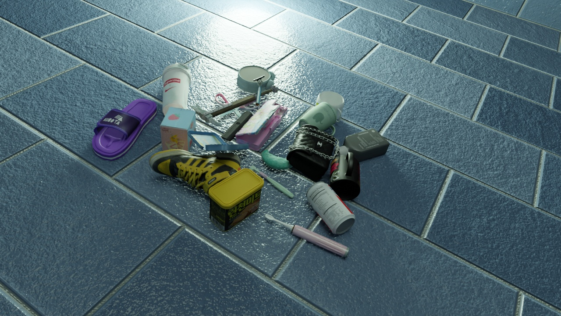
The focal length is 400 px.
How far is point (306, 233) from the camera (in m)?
0.972
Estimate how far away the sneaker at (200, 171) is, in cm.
103.6
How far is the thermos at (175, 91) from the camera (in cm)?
130.2
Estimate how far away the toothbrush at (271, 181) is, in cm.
110.8
